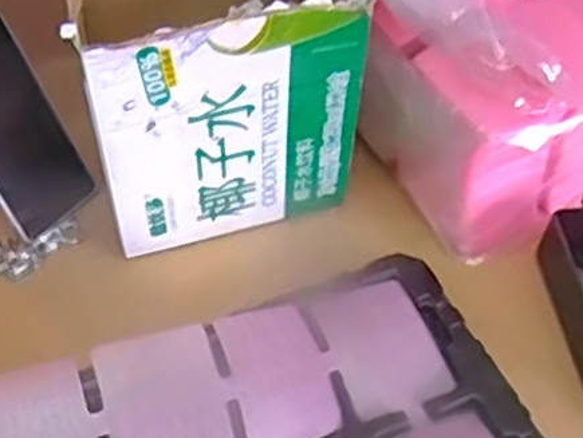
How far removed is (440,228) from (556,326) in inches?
4.24

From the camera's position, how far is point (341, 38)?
1.732 feet

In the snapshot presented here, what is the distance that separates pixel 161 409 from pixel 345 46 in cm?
25.2

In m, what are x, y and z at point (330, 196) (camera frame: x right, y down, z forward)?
(0.029, -0.017, 0.649)

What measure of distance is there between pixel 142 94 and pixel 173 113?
0.029 metres

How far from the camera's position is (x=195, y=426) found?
0.494 meters

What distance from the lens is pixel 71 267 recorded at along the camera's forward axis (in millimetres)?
626

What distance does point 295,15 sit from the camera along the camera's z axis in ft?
1.656

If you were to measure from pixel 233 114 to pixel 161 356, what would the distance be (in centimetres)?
16.9

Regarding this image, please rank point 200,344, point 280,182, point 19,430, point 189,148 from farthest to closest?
point 280,182, point 189,148, point 200,344, point 19,430

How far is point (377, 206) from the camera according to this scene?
0.671 meters

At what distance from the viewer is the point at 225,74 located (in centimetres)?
52.5

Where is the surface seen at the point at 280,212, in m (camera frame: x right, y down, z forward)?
(-0.009, -0.005, 0.645)

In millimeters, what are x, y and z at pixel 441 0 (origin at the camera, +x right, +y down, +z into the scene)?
(91, -133, 524)

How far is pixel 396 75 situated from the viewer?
61.7 centimetres

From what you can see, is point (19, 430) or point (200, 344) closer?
point (19, 430)

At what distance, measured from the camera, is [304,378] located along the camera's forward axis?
1.775ft

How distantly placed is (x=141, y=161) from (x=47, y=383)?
16.2 centimetres

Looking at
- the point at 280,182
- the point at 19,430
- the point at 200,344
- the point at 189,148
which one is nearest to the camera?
the point at 19,430

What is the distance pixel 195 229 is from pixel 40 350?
145 mm

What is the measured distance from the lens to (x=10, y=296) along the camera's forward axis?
605 mm

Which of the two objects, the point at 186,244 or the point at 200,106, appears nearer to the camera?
the point at 200,106
